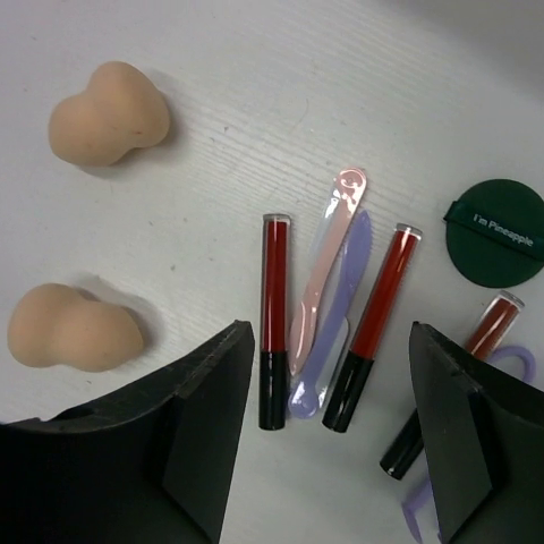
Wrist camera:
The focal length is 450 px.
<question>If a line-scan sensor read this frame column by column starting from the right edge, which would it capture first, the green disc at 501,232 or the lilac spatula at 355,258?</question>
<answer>the green disc</answer>
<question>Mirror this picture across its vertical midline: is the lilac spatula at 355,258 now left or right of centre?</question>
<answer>left</answer>
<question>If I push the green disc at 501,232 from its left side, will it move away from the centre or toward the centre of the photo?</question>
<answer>away from the centre</answer>
